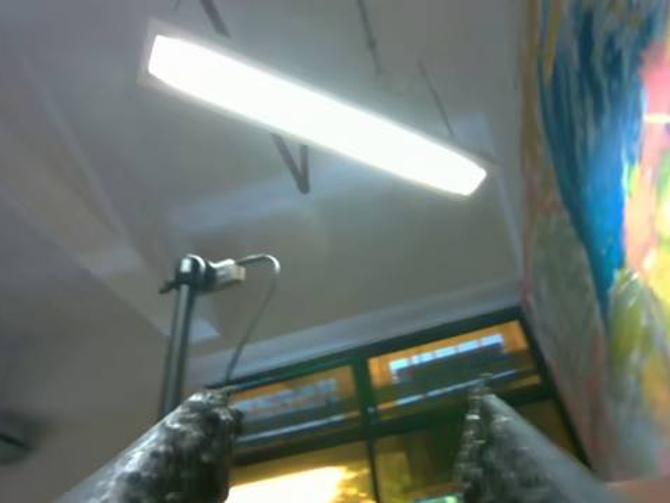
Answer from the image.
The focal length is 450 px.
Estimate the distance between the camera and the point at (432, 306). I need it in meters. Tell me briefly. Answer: The point at (432, 306) is at a depth of 3.23 m.
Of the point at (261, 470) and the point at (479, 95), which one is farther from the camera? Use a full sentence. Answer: Of the point at (479, 95) and the point at (261, 470), the one with the larger depth is the point at (261, 470).
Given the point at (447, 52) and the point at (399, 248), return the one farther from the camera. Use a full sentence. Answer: From the camera's viewpoint, the farther of the point at (447, 52) and the point at (399, 248) is the point at (399, 248).
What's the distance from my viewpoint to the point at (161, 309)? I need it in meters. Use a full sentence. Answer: The distance between the lens and the point at (161, 309) is 3.10 m.
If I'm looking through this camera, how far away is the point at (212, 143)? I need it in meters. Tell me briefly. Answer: The depth at the point at (212, 143) is 2.23 m.
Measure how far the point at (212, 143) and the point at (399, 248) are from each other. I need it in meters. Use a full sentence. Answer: Measured point to point, the point at (212, 143) and the point at (399, 248) are 1.28 m apart.
